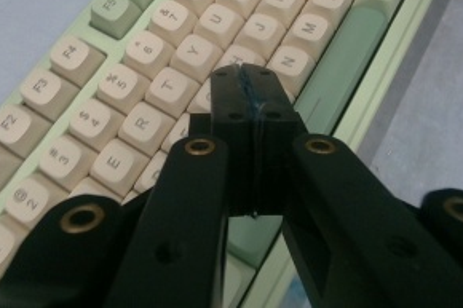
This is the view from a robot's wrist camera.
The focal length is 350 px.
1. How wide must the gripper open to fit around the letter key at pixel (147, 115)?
1.7 cm
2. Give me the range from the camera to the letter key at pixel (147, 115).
14.0 cm
